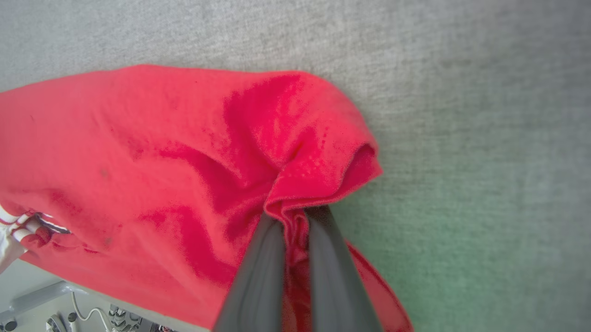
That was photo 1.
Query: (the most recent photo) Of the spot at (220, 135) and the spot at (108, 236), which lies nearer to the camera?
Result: the spot at (220, 135)
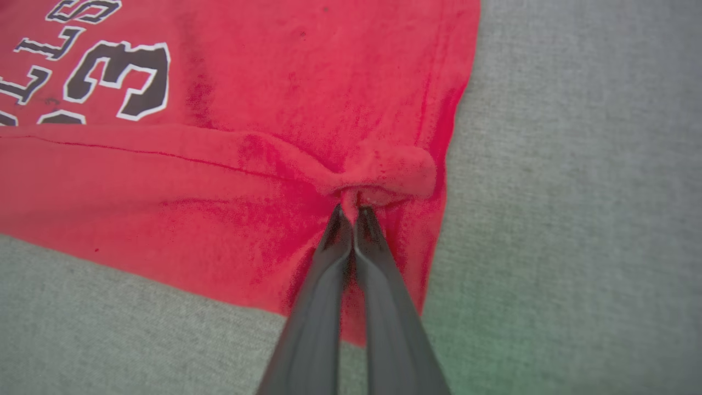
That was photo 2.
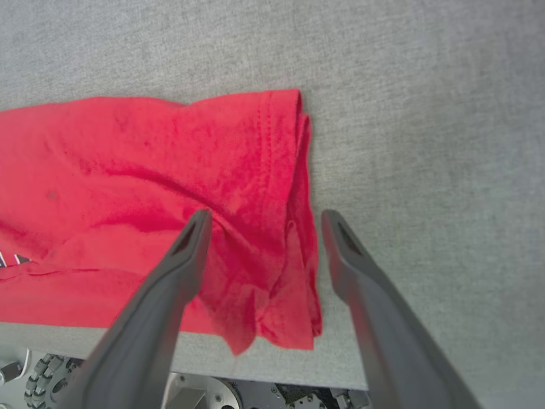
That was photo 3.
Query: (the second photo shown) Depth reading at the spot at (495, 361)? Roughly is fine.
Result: 9 cm
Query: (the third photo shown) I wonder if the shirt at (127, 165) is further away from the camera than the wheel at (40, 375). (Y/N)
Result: N
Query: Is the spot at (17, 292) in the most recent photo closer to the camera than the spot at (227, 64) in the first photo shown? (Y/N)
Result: N
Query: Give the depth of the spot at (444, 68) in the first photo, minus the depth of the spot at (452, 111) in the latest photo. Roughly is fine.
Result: -5 cm
